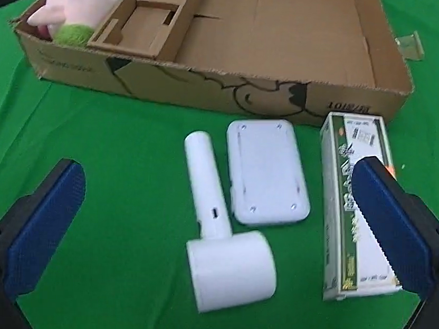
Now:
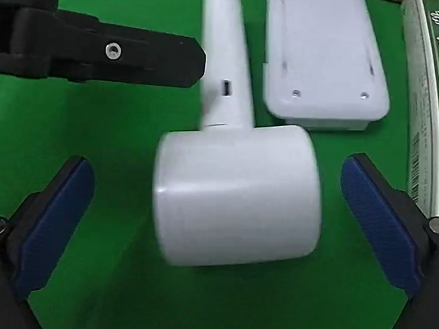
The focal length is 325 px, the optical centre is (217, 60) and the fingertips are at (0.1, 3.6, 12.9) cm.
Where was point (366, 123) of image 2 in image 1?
[295, 222]
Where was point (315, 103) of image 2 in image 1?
[265, 214]
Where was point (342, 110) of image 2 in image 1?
[280, 216]
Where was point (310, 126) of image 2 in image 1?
[262, 226]
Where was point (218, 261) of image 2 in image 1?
[224, 302]
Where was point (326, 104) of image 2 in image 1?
[271, 214]
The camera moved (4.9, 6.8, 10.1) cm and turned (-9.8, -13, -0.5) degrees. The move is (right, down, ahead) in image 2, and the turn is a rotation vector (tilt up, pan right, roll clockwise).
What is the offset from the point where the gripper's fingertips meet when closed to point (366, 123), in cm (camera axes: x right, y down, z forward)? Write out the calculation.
In image 1: (295, 222)
Lens distortion: too large to triangulate
Depth by eye ≈ 15.9 cm
Right of the camera ≈ 8.0 cm
Down from the camera ≈ 3.4 cm
From the fingertips = (right, down, depth) − fingertips = (8.0, 3.4, 15.9) − (0.1, 3.6, 12.9) = (7.9, -0.2, 3.0) cm
Between the fingers? no
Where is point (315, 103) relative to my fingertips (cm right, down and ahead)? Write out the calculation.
In image 1: (265, 214)
Lens distortion: too large to triangulate
Depth by eye ≈ 15.9 cm
Right of the camera ≈ 5.0 cm
Down from the camera ≈ 2.2 cm
From the fingertips = (right, down, depth) − fingertips = (5.0, 2.2, 15.9) − (0.1, 3.6, 12.9) = (4.9, -1.4, 3.0) cm
Between the fingers? no
